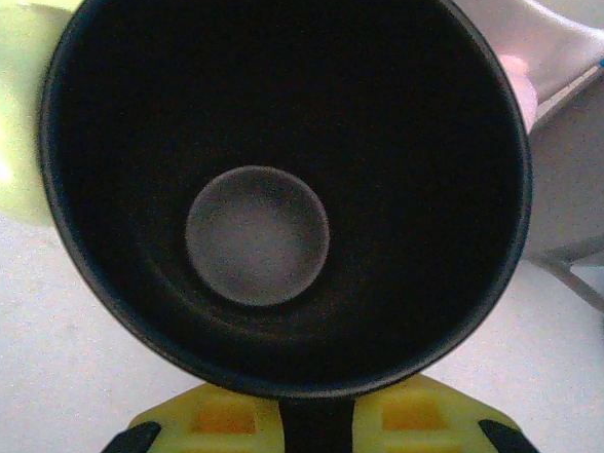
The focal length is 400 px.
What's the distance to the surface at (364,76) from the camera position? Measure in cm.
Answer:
10.4
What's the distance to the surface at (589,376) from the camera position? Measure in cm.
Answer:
19.0
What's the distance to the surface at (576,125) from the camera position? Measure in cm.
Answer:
14.5
